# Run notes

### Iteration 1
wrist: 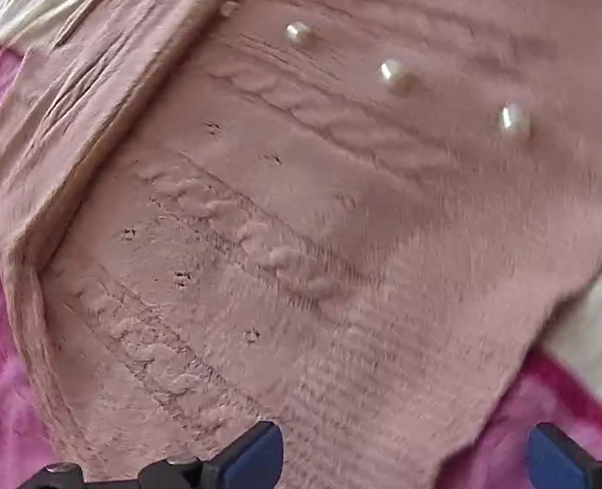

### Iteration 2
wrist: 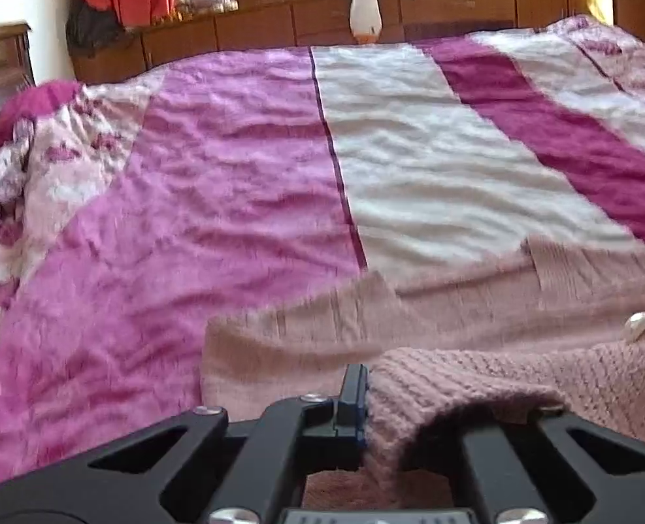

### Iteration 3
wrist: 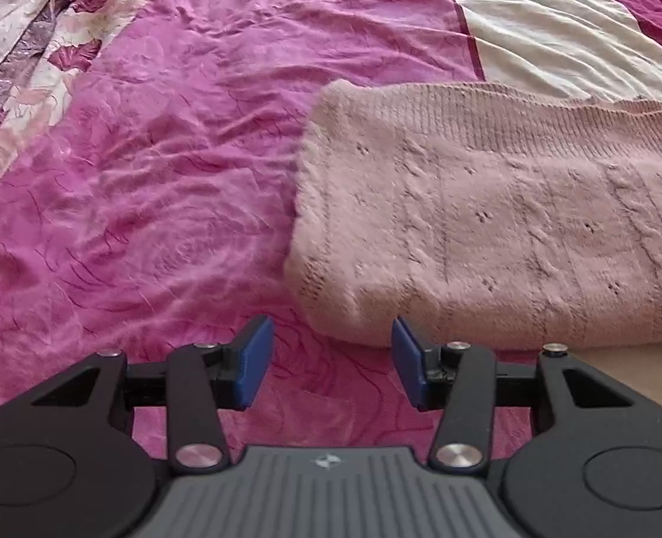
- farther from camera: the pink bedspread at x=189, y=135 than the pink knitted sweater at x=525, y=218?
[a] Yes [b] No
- a
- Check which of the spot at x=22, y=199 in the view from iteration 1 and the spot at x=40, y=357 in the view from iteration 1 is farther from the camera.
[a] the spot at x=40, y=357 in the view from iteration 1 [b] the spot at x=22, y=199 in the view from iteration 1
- b
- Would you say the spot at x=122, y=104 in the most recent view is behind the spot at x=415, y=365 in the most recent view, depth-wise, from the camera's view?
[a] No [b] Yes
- b
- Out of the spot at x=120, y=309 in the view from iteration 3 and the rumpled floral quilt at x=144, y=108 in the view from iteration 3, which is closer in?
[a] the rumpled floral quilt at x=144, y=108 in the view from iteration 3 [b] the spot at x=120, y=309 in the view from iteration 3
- b
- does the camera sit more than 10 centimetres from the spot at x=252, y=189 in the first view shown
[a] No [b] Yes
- b
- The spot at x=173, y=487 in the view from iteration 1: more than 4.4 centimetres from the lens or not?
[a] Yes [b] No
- a
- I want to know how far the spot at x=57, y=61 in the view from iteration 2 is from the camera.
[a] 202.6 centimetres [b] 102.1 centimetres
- a
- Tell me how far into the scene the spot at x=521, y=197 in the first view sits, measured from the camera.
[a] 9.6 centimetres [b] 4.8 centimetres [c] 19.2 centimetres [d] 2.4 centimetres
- c
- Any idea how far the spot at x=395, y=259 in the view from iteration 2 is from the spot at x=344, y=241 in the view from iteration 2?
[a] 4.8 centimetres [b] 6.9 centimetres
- b
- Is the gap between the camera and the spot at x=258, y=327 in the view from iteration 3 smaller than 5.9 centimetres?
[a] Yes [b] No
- b
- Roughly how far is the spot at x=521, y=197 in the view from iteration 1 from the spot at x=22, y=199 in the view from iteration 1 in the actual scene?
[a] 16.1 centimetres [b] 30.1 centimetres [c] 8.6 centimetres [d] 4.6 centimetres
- b
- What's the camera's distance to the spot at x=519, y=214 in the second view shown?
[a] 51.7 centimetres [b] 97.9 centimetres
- a
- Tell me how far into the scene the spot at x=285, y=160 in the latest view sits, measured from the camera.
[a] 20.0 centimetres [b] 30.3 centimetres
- b
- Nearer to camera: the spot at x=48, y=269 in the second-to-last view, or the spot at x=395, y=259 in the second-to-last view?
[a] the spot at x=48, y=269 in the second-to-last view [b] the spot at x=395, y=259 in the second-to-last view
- b
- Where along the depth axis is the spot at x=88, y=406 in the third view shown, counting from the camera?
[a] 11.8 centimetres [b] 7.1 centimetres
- b
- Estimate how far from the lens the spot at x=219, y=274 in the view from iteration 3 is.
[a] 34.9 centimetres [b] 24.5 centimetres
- b
